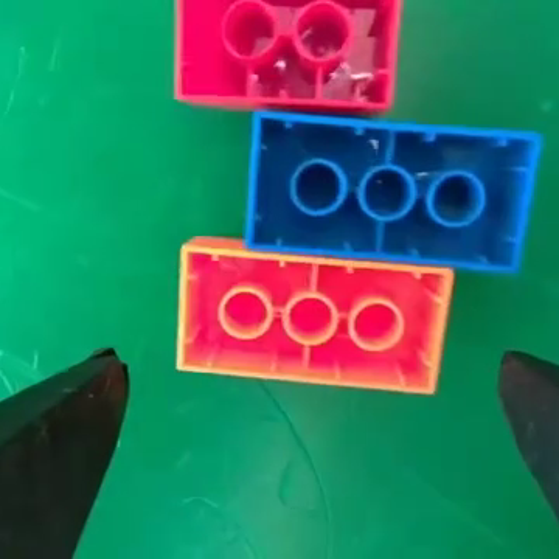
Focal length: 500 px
- Whats the length of the long orange block
No need to be exact. Tell me briefly.
- Approximately 70 millimeters.
- Where along the depth axis is the long orange block, counting from the camera? No need to be exact. Tell me briefly.
- Approximately 136 millimeters.
- will need to grip the long orange block, how wide is it
No need to be exact. Tell me briefly.
- 34 millimeters, roughly.
